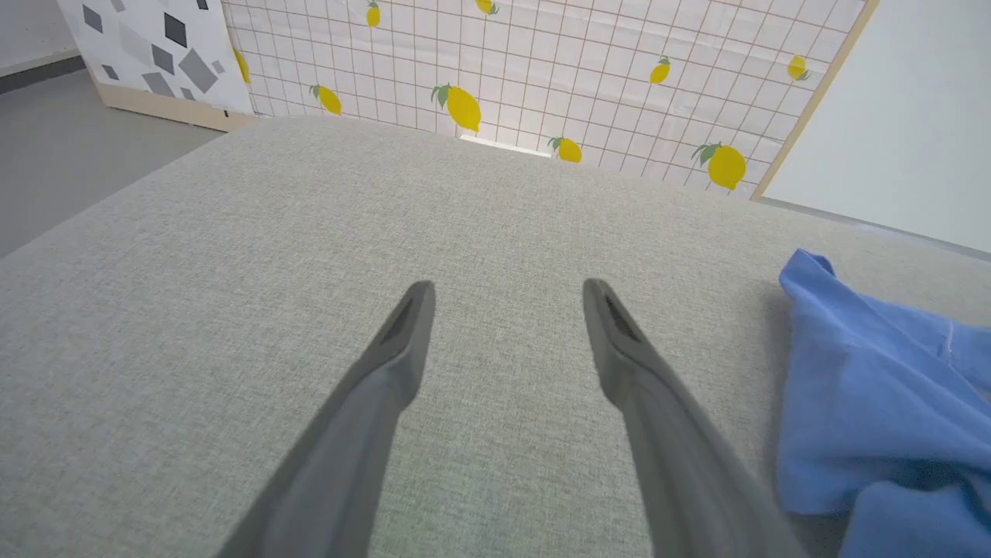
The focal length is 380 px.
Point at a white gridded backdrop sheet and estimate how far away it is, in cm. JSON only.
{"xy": [552, 60], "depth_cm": 73.7}
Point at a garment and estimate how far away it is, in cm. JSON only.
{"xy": [845, 436], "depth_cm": 13.0}
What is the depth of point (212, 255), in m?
0.210
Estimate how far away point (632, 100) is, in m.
0.751
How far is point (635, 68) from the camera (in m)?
0.715
